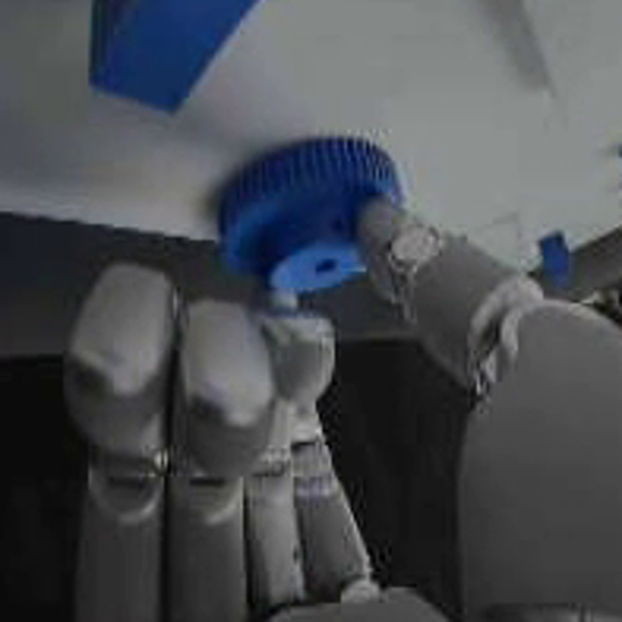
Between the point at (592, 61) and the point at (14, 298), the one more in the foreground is the point at (592, 61).
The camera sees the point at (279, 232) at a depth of 0.122 metres.
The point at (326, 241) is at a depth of 0.118 metres.
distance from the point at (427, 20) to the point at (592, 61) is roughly 0.041 metres
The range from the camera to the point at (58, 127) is 0.082 metres.
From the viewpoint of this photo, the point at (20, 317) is 0.154 metres away.
